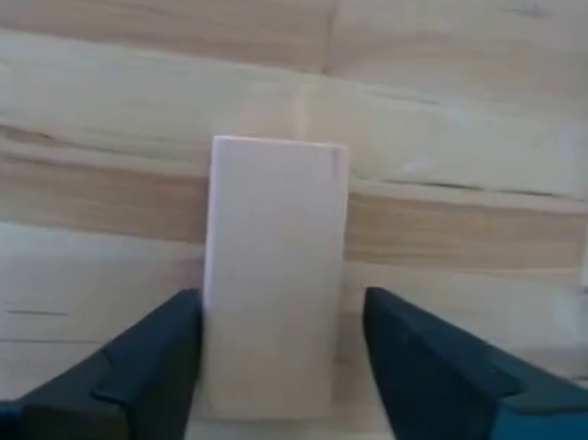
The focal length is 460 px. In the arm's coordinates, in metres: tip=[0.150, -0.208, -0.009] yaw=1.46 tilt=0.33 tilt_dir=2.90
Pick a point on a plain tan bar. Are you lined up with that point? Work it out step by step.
Plain tan bar: at (276, 242)
Spot straight below the gripper: (289, 306)
Gap right in the picture ≈ -0.003 m
Gap up in the picture ≈ 0.016 m
Picture right, in the arm's axes = (cos(yaw), sin(yaw)) = (cos(1.46), sin(1.46)) = (0.111, 0.994)
Picture up, in the arm's axes = (-sin(yaw), cos(yaw)) = (-0.994, 0.111)
Move = gap right * picture right + gap up * picture up = -0.003 * (0.111, 0.994) + 0.016 * (-0.994, 0.111) = (-0.016, -0.001) m
Goal = tip + move = (0.150, -0.208) + (-0.016, -0.001) = (0.134, -0.209) m
Length of the move = sqrt((-0.016)^2 + (-0.001)^2) = 0.016 m
Lined up (within 0.02 m)? 0.016 < 0.02, so yes
